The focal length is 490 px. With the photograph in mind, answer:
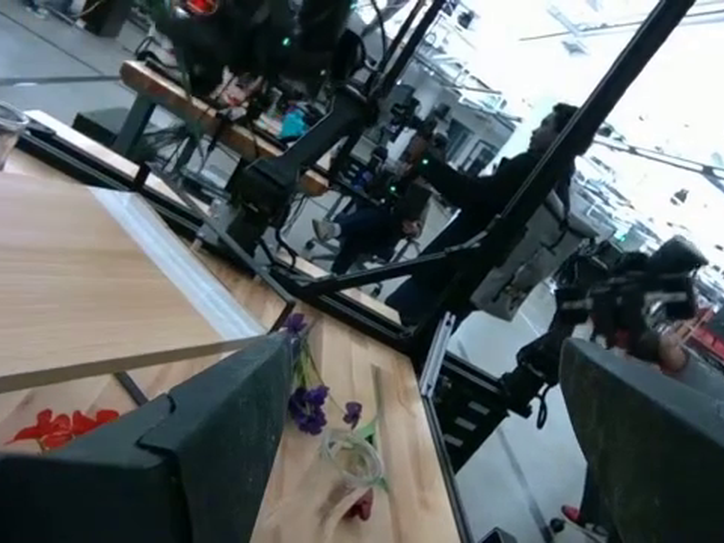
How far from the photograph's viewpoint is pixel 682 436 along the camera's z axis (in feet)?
0.230

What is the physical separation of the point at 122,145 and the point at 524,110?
11.157ft

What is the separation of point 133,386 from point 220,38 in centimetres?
35.8

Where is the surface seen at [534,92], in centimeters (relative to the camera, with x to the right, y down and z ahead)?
(149.2, -154.0, 413.2)

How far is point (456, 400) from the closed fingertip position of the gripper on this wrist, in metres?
0.850

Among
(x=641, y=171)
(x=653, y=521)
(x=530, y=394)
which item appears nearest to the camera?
(x=653, y=521)

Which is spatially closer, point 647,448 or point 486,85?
point 647,448

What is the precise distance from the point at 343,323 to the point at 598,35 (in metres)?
4.128

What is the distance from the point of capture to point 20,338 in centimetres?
25.0

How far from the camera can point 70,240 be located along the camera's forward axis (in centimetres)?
34.2

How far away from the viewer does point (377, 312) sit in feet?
3.055

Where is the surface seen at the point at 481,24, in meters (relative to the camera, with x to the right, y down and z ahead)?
(1.056, -2.165, 4.231)

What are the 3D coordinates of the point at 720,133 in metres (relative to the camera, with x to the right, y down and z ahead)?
(2.677, -1.032, 3.482)

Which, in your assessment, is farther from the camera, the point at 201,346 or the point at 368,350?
the point at 368,350

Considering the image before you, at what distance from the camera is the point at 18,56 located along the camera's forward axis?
11.491ft

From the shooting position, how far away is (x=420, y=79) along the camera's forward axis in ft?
14.675

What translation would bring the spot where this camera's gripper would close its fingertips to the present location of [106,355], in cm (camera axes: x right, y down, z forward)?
(-15.5, 2.6, 16.4)

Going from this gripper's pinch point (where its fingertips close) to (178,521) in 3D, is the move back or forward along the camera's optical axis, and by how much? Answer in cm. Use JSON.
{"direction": "back", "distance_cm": 4.1}

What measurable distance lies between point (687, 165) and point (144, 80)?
377.3 centimetres

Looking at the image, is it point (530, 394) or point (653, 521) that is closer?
point (653, 521)

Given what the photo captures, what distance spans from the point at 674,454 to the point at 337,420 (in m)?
0.559

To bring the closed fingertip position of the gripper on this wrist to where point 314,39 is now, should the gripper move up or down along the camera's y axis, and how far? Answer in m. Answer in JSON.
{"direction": "up", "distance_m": 0.288}

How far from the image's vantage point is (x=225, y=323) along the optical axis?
361 millimetres

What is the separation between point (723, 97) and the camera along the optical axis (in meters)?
3.337

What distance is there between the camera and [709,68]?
10.748 ft

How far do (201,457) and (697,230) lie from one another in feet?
14.300

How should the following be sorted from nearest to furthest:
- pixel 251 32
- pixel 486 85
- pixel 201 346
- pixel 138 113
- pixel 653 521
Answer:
pixel 653 521 → pixel 201 346 → pixel 251 32 → pixel 138 113 → pixel 486 85
